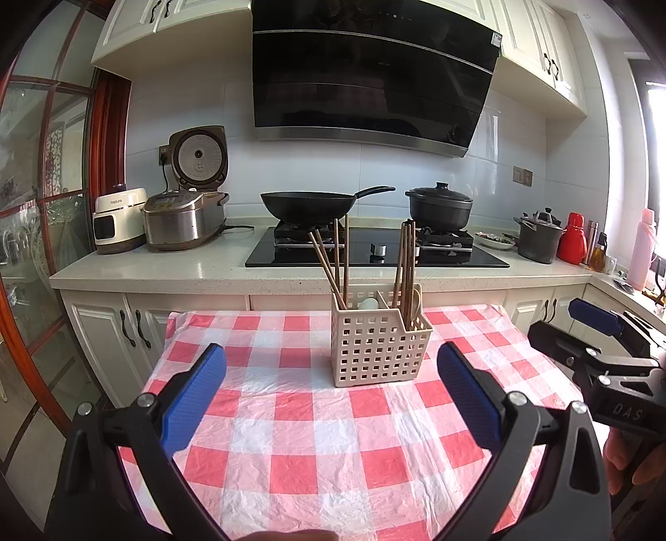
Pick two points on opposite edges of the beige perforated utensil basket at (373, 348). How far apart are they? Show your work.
True size ≈ 15.9 cm
Edges: (381, 284), (381, 382)
Size in the image = 382 - 284 = 98 px
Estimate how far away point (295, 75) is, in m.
0.69
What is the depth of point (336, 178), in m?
1.05
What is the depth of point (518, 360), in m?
0.41
